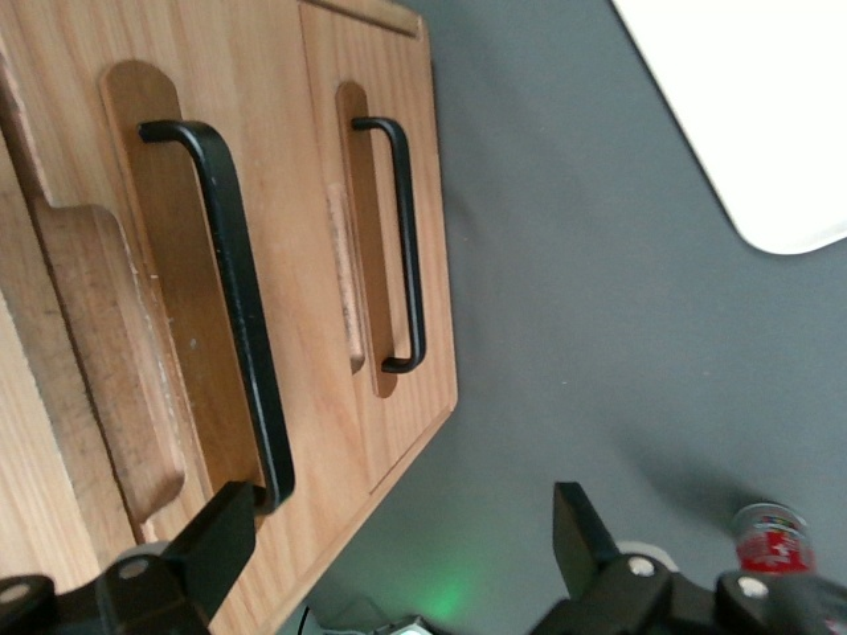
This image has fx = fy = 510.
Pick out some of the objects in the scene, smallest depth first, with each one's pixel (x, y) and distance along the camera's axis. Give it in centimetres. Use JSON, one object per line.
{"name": "wooden cabinet", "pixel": [119, 221], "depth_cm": 18.3}
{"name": "white panel", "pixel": [757, 89], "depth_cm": 32.7}
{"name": "red soda can", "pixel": [773, 539], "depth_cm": 38.4}

